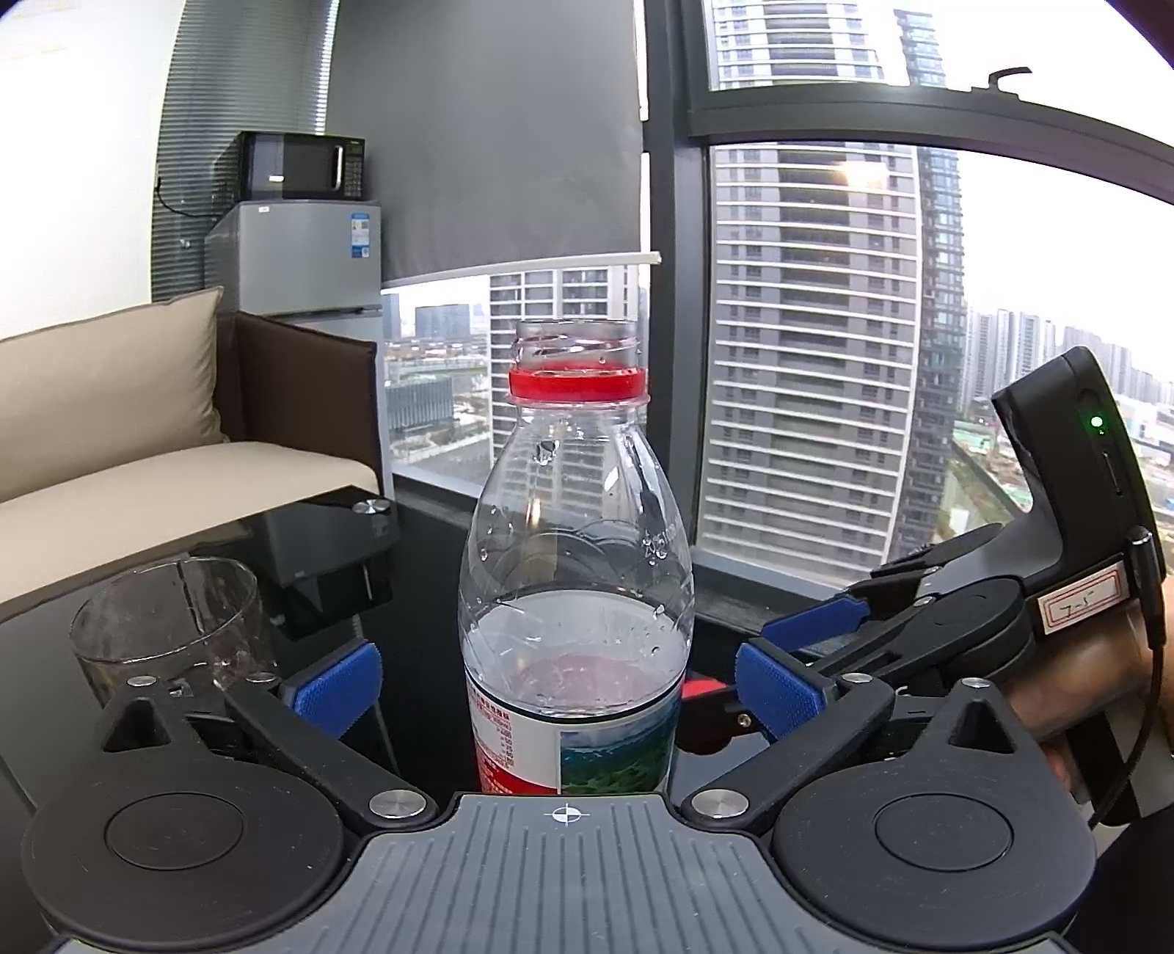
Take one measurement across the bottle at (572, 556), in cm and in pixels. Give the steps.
Physical size: about 5.7 cm
Opposite edges: (464, 556), (689, 556)
Apparent size = 689 - 464 = 225 px
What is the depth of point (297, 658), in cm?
30.3
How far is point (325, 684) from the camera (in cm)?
10.6
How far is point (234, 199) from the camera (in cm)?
122.9
